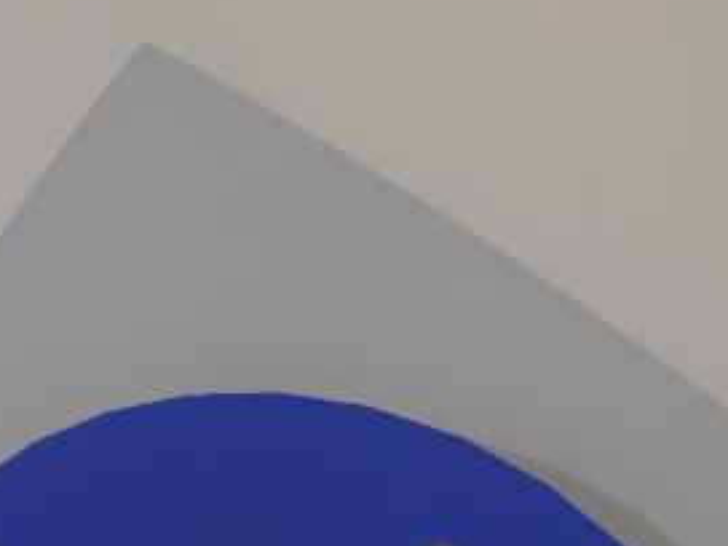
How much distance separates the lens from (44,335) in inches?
8.69

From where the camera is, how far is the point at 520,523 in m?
0.17

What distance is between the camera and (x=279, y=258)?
0.705 feet

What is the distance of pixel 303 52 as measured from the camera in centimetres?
23.2

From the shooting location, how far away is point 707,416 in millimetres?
187

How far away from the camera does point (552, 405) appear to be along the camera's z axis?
19.4 centimetres

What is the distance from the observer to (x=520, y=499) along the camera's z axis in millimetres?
176
